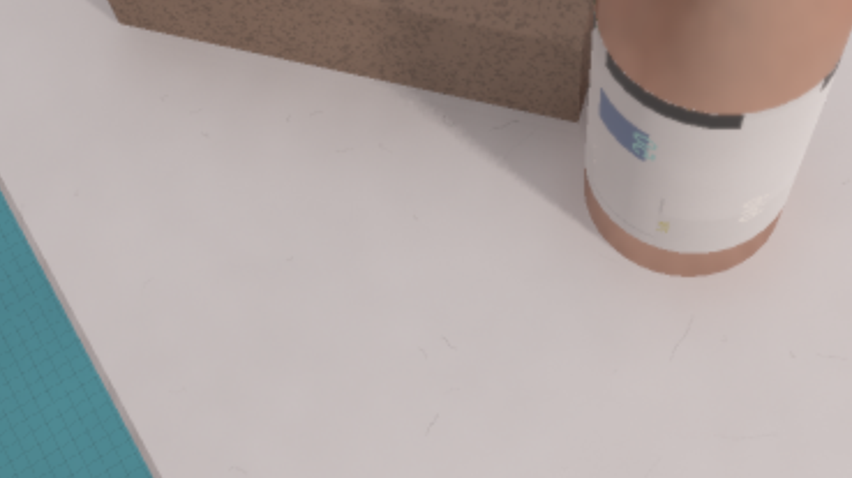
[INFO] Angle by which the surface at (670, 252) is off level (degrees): 89
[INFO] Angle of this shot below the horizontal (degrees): 65
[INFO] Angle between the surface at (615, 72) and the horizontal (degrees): 90
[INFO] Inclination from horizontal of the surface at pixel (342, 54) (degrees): 90
